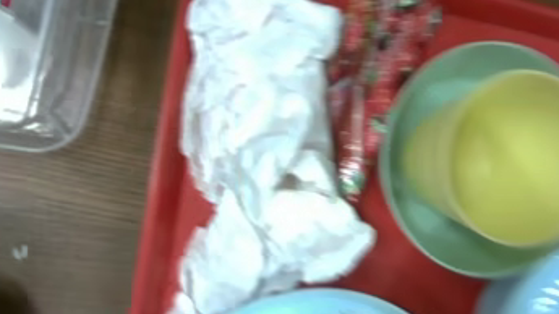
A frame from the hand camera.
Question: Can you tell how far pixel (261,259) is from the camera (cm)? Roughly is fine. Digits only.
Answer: 27

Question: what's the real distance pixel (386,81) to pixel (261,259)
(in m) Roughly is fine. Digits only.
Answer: 0.12

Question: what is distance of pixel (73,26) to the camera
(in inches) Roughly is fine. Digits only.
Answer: 11

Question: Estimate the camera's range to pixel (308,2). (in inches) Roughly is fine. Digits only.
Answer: 10

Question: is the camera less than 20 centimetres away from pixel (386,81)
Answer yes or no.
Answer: no

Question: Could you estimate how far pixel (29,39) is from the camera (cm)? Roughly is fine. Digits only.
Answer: 25

